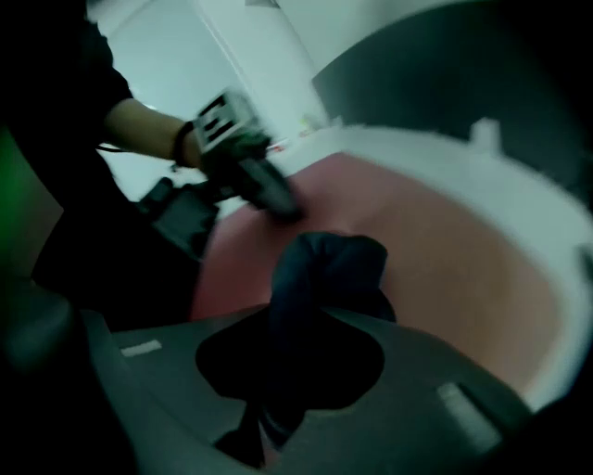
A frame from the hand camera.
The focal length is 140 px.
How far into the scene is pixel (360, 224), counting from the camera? Close to 0.17 m.
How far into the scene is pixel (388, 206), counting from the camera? Close to 0.17 m.
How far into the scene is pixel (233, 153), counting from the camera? Close to 0.15 m.
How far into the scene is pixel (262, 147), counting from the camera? Close to 0.18 m.
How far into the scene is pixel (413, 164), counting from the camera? Close to 0.20 m.
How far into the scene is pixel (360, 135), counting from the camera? Close to 0.37 m.
